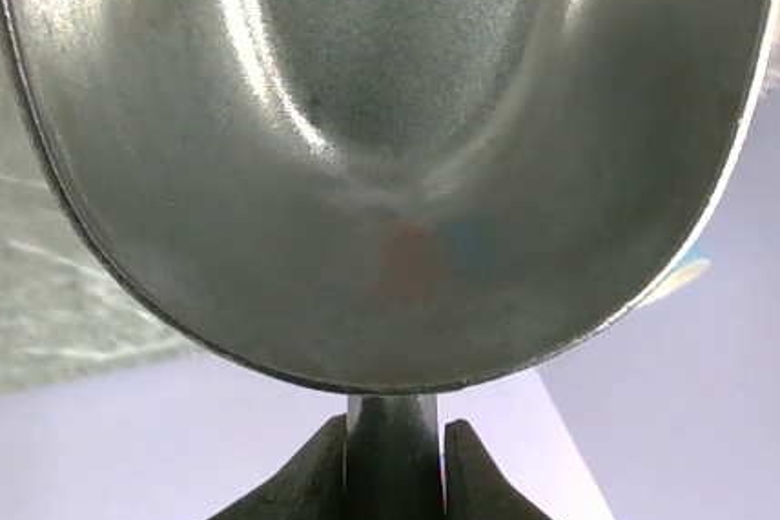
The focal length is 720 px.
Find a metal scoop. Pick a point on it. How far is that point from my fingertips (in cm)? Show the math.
Where the fingertips would meet: pixel (396, 426), depth ≈ 14.9 cm
Metal scoop: pixel (390, 146), depth ≈ 11.4 cm
Ahead = object depth - fingertip depth = 11.4 - 14.9 = -3.5 cm
Right of the fingertips ≈ 0.0 cm
Down from the fingertips ≈ -4.9 cm
Straight-line distance = √(ahead² + right² + down²) = √((-3.5)² + 0.0² + (-4.9)²) = 6.0 cm
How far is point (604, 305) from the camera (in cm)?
9.5
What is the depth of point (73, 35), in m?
0.083
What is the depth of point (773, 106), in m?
0.636
